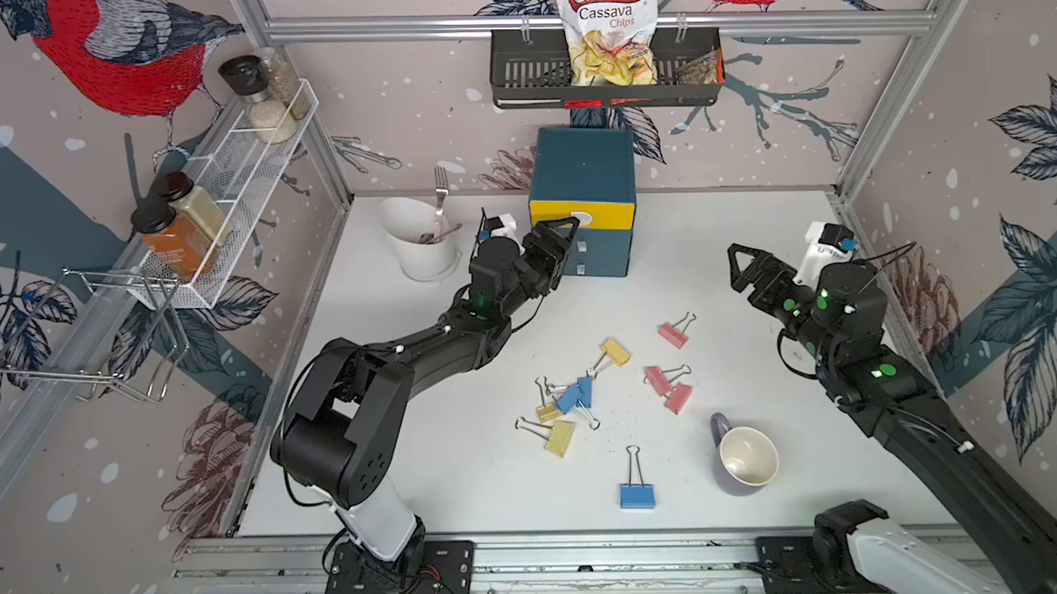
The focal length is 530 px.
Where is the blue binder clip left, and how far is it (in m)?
(573, 393), 0.905 m
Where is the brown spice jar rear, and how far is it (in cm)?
(283, 82), 86.1 cm
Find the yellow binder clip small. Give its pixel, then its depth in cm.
(547, 409), 89.5 cm
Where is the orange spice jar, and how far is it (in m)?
(181, 245), 0.654 m
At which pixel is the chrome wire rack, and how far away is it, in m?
(162, 391), 0.645 m
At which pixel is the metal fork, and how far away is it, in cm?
(441, 174), 103.4 cm
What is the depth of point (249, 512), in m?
0.81
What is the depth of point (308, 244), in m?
1.20
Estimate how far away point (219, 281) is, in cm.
69.0
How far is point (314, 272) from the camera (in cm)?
115.6
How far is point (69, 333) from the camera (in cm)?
58.9
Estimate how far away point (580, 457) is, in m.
0.85
